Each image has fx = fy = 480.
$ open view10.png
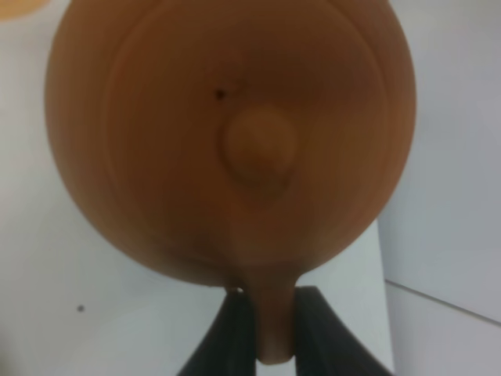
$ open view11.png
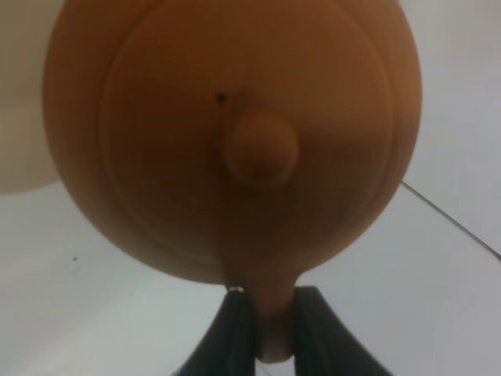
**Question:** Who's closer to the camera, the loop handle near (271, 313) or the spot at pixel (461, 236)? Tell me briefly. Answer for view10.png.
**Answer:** The nearer one is the loop handle near (271, 313).

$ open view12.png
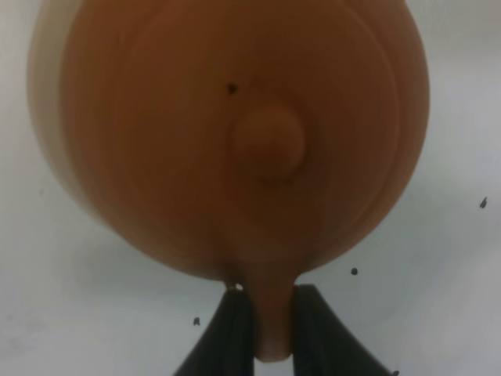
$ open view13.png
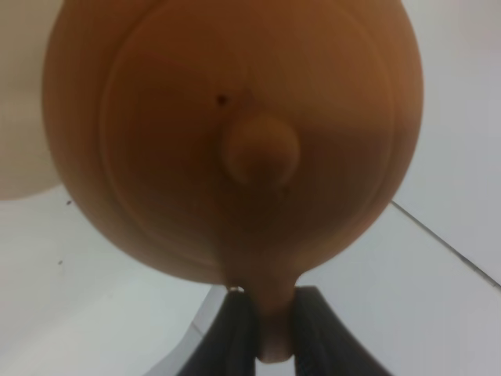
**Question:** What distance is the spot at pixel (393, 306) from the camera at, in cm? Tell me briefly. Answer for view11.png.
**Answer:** Maybe 52.1 cm.

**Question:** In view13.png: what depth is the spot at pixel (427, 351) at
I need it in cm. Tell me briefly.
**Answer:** Roughly 50.8 cm from the viewpoint.

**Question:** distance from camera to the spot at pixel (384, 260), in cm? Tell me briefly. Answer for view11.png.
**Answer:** Looks like 51.5 cm.

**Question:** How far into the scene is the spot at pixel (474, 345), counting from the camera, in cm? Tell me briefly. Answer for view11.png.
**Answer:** The spot at pixel (474, 345) sits about 47.0 cm away.

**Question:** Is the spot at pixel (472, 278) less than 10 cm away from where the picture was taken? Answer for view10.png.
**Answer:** no

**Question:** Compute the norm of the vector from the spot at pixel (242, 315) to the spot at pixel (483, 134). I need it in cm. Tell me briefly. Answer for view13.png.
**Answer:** About 38.1 cm, straight-line.

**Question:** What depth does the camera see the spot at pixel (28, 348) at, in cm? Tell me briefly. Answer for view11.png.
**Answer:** It's roughly 32.8 cm from the lens.

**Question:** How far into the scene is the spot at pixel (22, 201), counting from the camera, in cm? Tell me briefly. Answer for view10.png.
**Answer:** The depth is 20.5 cm.

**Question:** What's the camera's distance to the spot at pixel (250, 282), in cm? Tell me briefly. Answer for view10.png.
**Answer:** 11.7 cm.

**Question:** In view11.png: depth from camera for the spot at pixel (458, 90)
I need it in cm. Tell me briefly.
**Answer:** 41.3 cm from the camera.

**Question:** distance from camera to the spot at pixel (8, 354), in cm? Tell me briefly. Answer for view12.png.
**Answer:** That's 18.6 cm.

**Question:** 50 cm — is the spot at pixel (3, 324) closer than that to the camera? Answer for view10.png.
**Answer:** yes

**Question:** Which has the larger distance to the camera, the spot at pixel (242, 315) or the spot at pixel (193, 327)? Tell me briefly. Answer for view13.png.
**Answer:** The spot at pixel (193, 327) lies farther out.

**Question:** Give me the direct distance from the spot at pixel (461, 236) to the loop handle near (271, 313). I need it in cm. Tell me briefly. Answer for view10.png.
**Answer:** 27.7 cm or so.

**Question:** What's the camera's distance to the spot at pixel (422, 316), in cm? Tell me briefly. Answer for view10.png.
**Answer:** The depth is 40.8 cm.

